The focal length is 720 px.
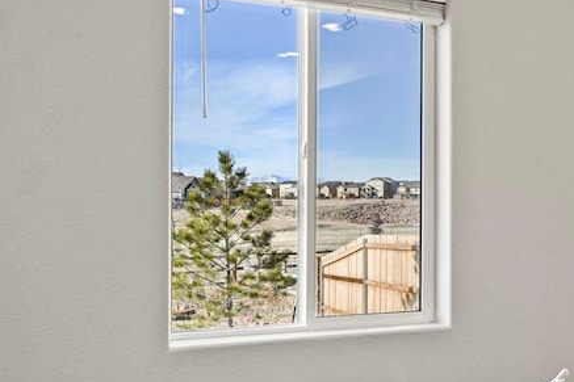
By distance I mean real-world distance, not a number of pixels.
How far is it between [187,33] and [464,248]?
1.39 meters

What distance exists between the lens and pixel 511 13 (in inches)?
120

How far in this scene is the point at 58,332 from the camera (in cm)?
234

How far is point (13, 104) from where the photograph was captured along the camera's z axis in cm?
231

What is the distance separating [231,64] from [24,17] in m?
0.75

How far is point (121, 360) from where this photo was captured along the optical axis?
241 cm

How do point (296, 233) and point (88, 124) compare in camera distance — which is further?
point (296, 233)

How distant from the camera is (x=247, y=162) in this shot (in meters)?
2.77

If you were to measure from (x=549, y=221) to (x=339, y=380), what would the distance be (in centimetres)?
119

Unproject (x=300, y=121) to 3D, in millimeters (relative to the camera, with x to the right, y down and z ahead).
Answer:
(52, -273, 2841)

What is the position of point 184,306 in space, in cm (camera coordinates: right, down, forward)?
(-37, 42, 265)

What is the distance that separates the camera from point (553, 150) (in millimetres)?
3122

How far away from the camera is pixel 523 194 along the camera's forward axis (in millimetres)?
3051

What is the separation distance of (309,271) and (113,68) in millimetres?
1040

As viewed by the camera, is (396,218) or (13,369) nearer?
(13,369)

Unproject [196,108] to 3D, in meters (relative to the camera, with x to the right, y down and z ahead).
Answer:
(-0.33, -0.30, 2.70)

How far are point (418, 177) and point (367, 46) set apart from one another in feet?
1.92

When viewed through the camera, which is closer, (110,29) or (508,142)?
(110,29)

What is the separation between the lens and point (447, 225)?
2923mm

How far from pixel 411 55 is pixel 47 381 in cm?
187

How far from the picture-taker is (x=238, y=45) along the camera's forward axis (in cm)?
277
